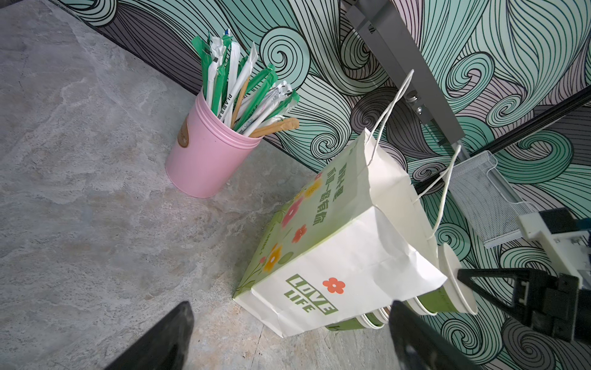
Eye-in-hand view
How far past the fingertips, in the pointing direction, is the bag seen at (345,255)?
101 mm

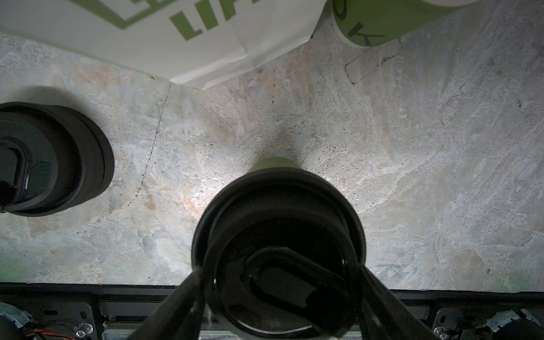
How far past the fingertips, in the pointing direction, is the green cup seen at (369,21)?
96 mm

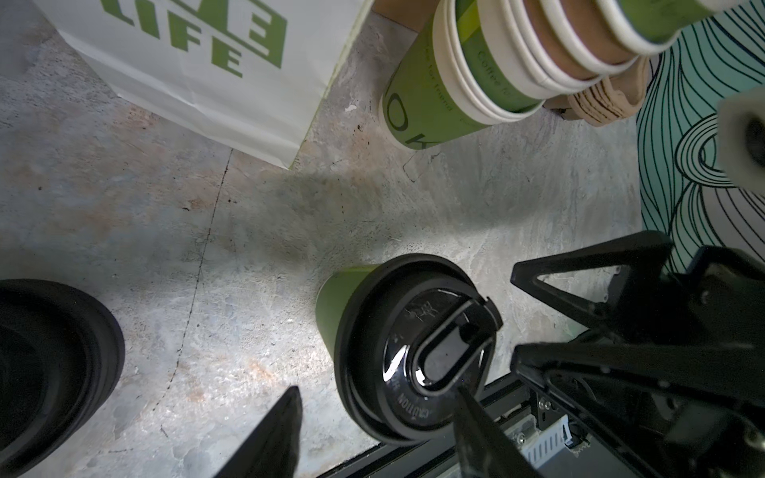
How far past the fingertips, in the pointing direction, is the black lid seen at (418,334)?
26 mm

